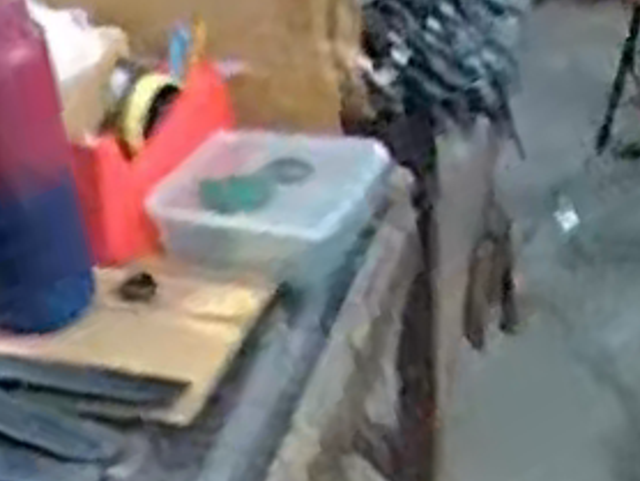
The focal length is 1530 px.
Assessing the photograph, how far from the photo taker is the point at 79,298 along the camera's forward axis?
1.176 m

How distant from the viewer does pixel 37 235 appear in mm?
1144

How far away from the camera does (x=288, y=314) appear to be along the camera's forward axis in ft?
3.887

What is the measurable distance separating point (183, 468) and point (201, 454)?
0.77 inches

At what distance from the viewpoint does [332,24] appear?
50.89 inches

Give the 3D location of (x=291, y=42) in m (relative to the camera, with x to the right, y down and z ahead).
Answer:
(-0.025, -0.166, 1.306)

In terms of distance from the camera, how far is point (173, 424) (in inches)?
41.67

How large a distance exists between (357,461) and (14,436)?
663 mm

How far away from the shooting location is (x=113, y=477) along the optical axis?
3.424 ft

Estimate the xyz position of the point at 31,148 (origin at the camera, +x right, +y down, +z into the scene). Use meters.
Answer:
(-0.203, -0.065, 1.070)

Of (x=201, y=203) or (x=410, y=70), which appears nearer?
(x=201, y=203)

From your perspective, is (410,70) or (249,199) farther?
(410,70)

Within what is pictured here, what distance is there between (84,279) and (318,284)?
0.183m

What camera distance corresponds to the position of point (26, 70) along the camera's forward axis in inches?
40.13

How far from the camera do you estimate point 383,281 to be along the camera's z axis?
4.272ft

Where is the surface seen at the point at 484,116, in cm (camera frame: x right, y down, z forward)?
(14.8, -11.2, 141.9)

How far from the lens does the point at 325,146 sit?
124.7 cm

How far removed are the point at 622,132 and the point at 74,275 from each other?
5.156 feet

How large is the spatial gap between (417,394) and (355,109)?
474 millimetres

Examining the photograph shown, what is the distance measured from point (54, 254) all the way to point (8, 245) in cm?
3.8
